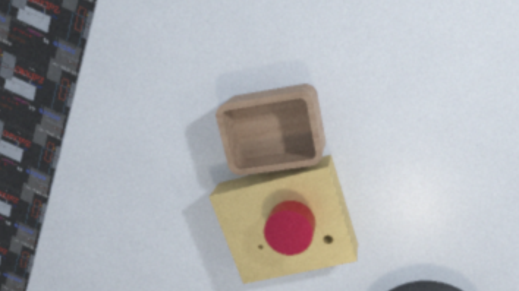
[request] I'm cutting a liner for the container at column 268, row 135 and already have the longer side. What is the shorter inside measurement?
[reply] approx. 0.052 metres
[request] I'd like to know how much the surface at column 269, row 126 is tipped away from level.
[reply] approx. 0 degrees
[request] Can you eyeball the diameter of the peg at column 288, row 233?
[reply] approx. 0.042 metres
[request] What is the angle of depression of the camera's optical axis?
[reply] approx. 69 degrees
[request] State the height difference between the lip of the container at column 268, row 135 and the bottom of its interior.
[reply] approx. 0.030 metres
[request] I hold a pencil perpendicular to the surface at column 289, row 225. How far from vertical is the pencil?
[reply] approx. 0 degrees
